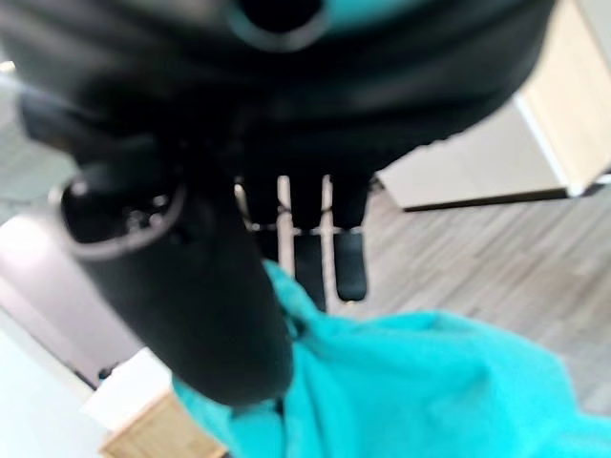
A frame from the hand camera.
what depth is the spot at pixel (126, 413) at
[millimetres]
Somewhere near 1080 millimetres.
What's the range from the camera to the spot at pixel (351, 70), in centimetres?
The camera is 4.7 centimetres from the spot at pixel (351, 70).
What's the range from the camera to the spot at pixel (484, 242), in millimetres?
Roughly 1368 millimetres.
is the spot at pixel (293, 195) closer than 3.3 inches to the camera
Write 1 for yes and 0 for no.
0
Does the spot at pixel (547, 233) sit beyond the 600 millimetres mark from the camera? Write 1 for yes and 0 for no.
1
